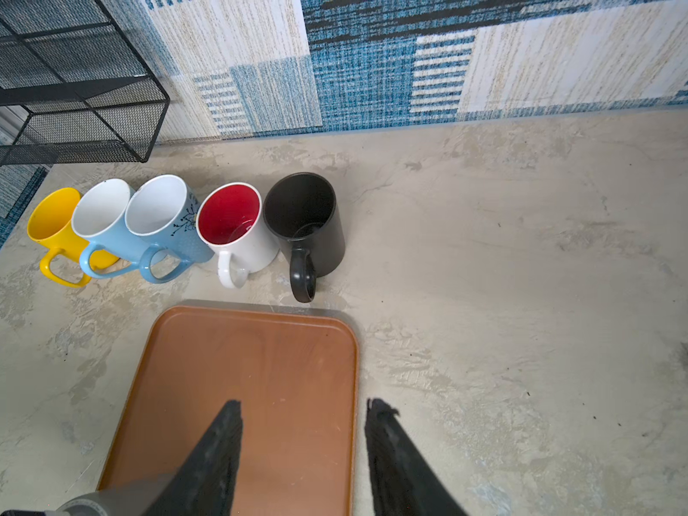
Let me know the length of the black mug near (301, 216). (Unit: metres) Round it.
0.12 metres.
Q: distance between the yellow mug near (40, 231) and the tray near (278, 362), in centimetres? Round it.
37 centimetres.
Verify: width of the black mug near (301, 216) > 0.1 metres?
Nope.
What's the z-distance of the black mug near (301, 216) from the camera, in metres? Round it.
0.38 metres.
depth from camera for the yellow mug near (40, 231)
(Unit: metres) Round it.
0.40 metres.
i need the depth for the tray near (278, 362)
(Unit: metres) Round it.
0.33 metres.
